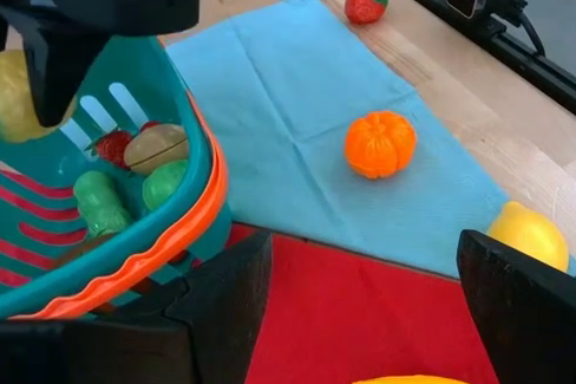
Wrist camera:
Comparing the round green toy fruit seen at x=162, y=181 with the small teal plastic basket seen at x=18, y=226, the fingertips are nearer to the round green toy fruit.
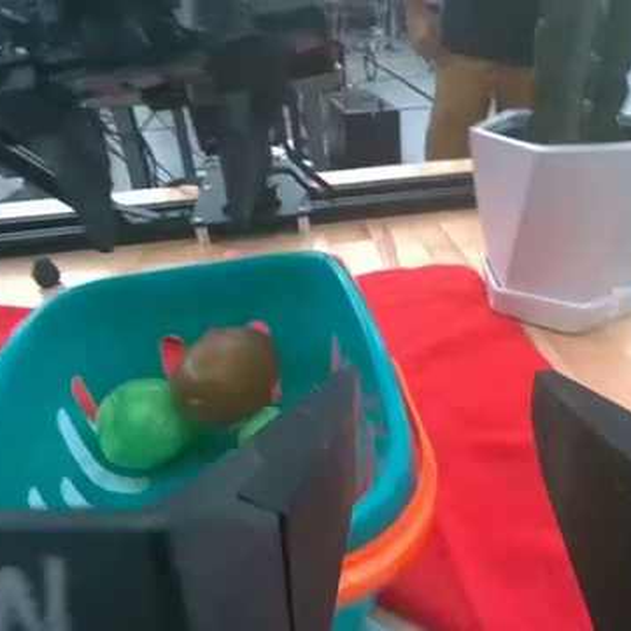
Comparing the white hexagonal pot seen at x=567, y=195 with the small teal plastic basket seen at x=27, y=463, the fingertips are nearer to the small teal plastic basket.
